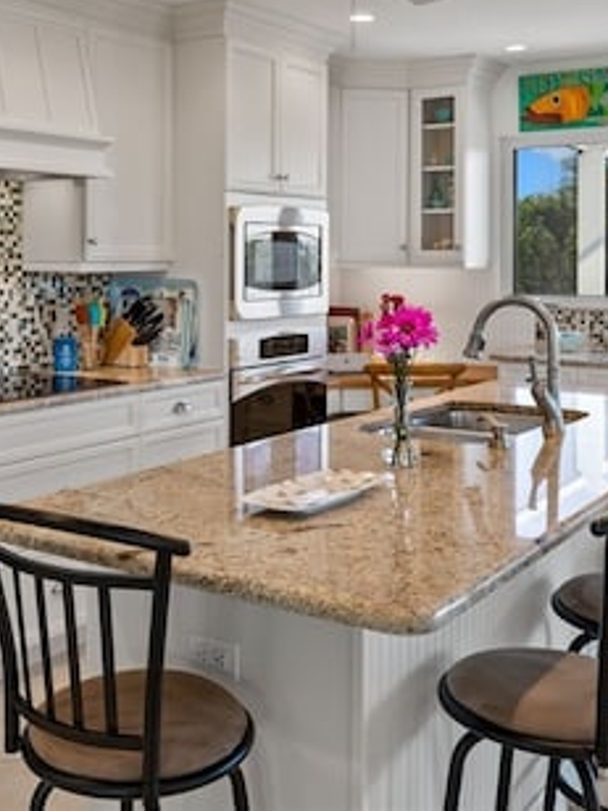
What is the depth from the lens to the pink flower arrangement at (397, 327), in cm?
276.3
